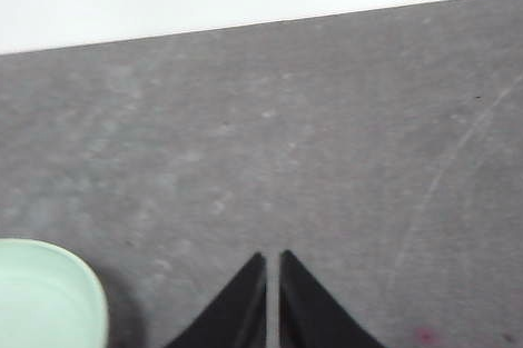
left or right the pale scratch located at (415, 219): right
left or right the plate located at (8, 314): left
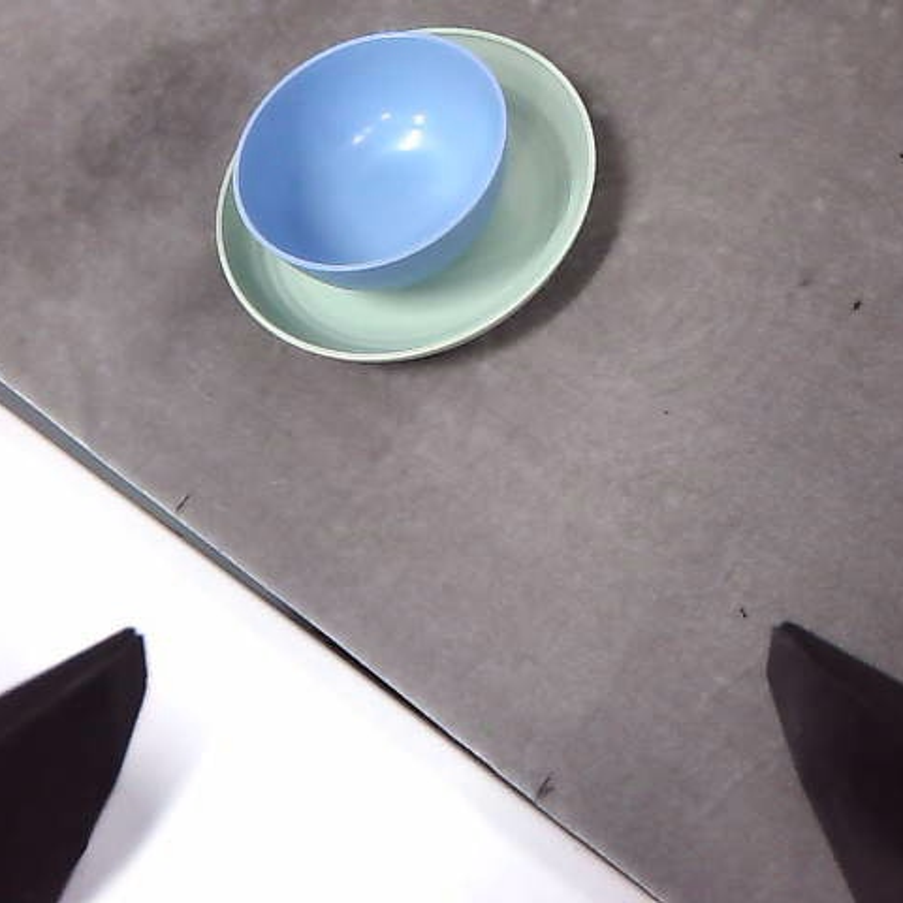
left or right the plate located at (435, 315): left
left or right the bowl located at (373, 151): left
